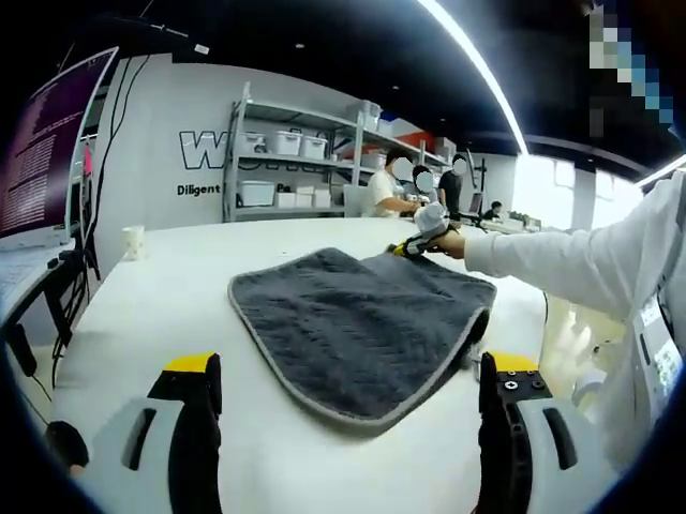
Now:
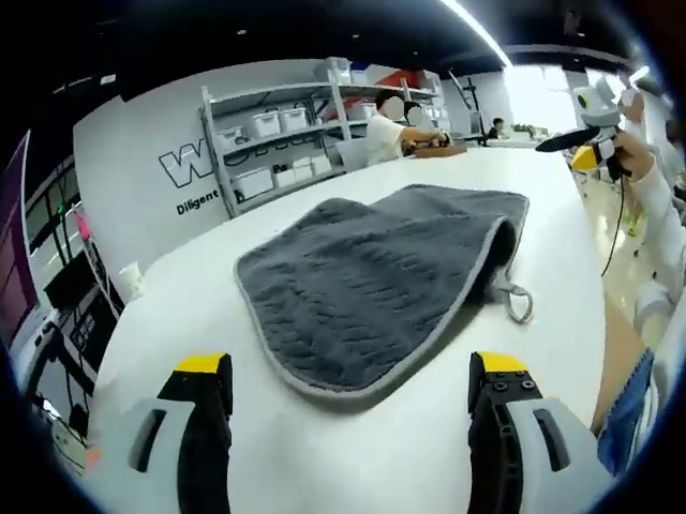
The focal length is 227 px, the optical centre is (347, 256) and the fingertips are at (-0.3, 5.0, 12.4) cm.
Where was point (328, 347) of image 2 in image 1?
[340, 385]
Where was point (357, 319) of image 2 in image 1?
[361, 366]
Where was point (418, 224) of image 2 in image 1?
[411, 297]
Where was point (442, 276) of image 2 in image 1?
[431, 344]
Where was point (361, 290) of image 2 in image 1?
[364, 342]
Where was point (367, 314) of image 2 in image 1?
[369, 362]
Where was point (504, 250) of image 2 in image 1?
[478, 331]
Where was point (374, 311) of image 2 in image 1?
[376, 361]
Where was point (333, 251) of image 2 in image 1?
[334, 300]
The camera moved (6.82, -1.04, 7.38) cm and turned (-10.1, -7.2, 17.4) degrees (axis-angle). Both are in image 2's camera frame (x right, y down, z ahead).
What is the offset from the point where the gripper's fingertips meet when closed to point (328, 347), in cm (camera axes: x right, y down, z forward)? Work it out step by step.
Same point in image 1: (340, 385)
Lens distortion: significant, but it mostly cancels in the depth
Without the rotation = (340, 385) rotated by (10.1, 7.2, -17.4) degrees = (398, 331)
Disparity in x = 398 - 328 = 70 px
Pixels from centre = 398 - 347 = 51 px
Depth = (focal length * move right - pixels from centre * move ahead) / disparity = (227 * 6.82 - 51 * 7.38) / 70 = (1548.14 - 376.38) / 70 = 1171.76 / 70 = 16.7 cm
Right of the camera: about -1.5 cm
Down from the camera: about 7.1 cm
Offset = (right, down, depth) - fingertips = (-1.5, 7.1, 16.7) - (-0.3, 5.0, 12.4) = (-1.2, 2.1, 4.3) cm
Is that point where the fingertips would close? no
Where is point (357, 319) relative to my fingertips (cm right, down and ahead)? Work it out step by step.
Same point in image 1: (361, 366)
Lens distortion: small
Without the rotation = (361, 366) rotated by (10.1, 7.2, -17.4) degrees = (413, 310)
Disparity in x = 413 - 357 = 56 px
Pixels from centre = 413 - 347 = 66 px
Depth = (focal length * move right - pixels from centre * move ahead) / disparity = (227 * 6.82 - 66 * 7.38) / 56 = (1548.14 - 487.08) / 56 = 1061.06 / 56 = 18.9 cm
Right of the camera: about 0.9 cm
Down from the camera: about 5.4 cm
Offset = (right, down, depth) - fingertips = (0.9, 5.4, 18.9) - (-0.3, 5.0, 12.4) = (1.2, 0.4, 6.5) cm
Is that point where the fingertips would close? no
